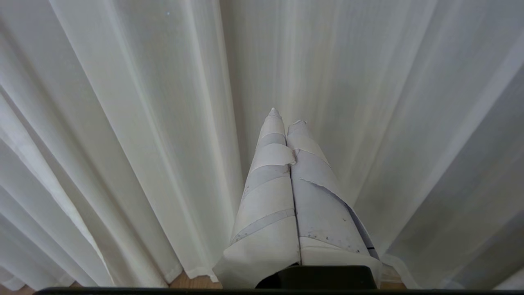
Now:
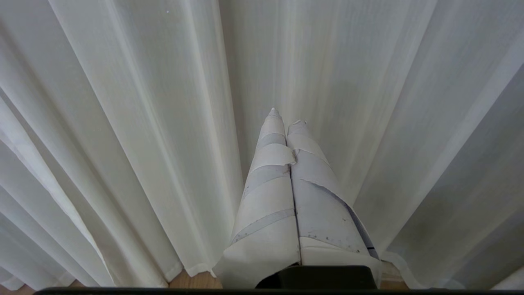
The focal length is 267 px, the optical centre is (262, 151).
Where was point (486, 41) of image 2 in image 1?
[485, 44]
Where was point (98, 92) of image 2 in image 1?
[100, 93]
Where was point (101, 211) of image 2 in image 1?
[101, 212]
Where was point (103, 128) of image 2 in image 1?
[104, 129]
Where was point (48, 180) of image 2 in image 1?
[49, 181]
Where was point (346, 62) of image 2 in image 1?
[346, 64]
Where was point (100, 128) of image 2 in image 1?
[101, 130]
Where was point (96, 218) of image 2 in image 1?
[96, 219]
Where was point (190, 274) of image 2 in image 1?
[190, 276]
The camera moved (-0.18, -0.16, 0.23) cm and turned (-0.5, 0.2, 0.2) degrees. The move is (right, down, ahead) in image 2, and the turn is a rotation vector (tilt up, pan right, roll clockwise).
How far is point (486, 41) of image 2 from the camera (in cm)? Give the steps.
Same point in image 1: (485, 44)
Lens distortion: small
With the camera's turn undone = (485, 44) rotated by (0.5, -0.2, -0.2) degrees = (484, 41)
Disparity in x = 484 − 486 = -2 px, too small to triangulate
Depth by eye ≈ 46.1 cm
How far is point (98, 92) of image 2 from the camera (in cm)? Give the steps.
Same point in image 1: (100, 93)
Lens distortion: small
With the camera's turn undone = (100, 93) rotated by (0.5, -0.2, -0.2) degrees = (98, 91)
Disparity in y = 91 − 92 = -1 px, too small to triangulate
Depth by eye ≈ 51.6 cm
